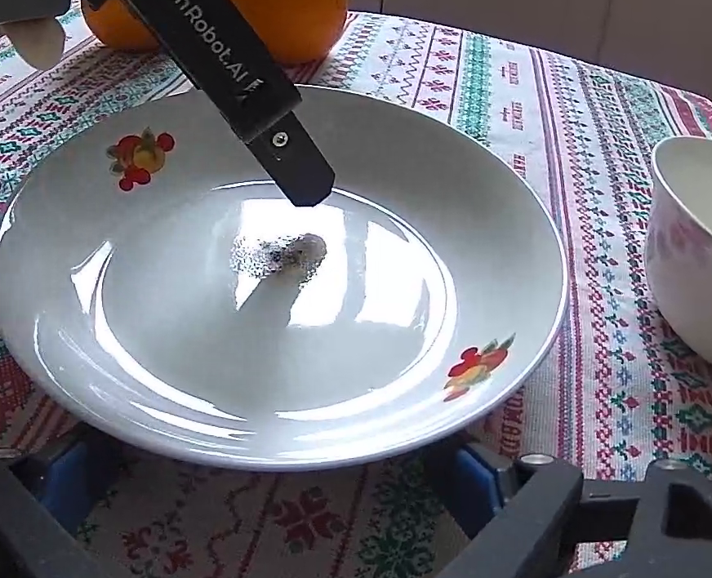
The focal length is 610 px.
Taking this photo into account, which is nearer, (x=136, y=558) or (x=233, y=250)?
(x=136, y=558)

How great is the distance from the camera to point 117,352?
0.17 metres

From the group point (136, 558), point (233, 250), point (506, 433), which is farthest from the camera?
point (233, 250)

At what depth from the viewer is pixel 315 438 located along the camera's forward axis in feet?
0.50

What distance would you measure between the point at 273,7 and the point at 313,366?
0.751ft

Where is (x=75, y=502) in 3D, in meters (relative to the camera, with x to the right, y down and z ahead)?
(-0.053, 0.041, 0.102)

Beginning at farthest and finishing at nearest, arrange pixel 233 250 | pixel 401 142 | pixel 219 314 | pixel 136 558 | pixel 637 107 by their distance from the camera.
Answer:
pixel 637 107 > pixel 401 142 > pixel 233 250 > pixel 219 314 > pixel 136 558

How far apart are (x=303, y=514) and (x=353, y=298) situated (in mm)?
81

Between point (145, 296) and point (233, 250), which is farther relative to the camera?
point (233, 250)

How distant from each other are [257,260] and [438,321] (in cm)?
6.8

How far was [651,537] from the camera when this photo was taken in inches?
2.68

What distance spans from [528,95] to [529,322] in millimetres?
241

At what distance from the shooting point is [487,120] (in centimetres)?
32.6

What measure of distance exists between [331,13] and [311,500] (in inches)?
11.06

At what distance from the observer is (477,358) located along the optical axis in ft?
0.56

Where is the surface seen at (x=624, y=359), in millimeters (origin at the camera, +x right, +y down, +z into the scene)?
(94, 24, 197)

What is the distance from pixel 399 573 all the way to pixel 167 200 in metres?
0.16

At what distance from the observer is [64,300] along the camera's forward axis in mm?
171

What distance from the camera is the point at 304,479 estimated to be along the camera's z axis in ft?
0.50

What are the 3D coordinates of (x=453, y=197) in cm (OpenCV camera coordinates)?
(3.7, -3.4, 22.6)

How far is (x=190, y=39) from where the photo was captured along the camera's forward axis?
5.48 inches

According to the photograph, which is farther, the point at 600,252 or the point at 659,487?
the point at 600,252

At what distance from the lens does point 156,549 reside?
0.13m
